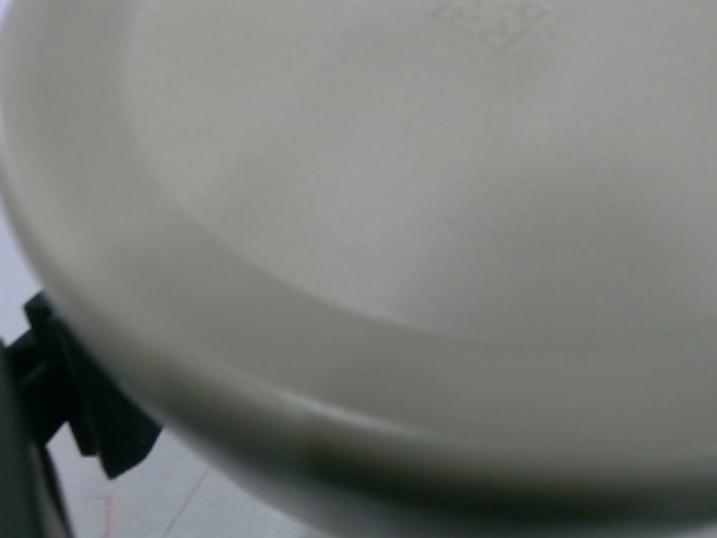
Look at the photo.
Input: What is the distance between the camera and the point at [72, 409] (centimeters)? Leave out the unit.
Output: 7.8
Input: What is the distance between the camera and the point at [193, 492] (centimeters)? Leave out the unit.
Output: 16.9
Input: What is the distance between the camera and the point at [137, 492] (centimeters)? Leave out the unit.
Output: 17.1
